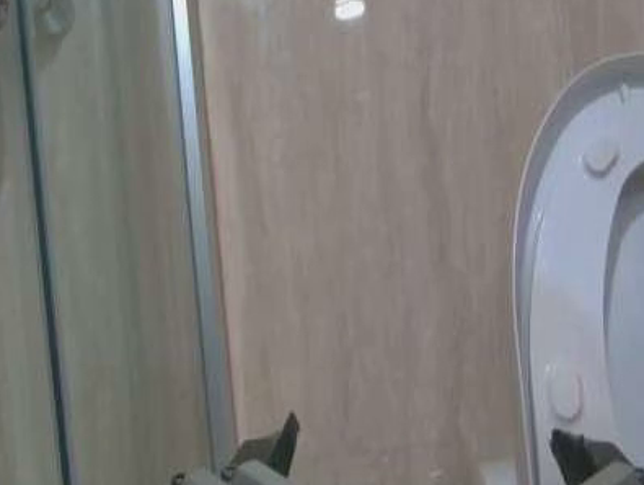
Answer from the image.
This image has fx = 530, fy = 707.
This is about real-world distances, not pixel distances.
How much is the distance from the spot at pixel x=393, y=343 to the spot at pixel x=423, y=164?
My estimate is 21.9 cm.

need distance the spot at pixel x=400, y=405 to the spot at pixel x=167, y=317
About 35.7 cm apart.

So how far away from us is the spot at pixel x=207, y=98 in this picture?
Its depth is about 88.6 cm.

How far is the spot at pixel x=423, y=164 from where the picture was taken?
That's 83.9 cm.

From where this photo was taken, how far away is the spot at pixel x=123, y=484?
The spot at pixel x=123, y=484 sits about 62.0 cm away.

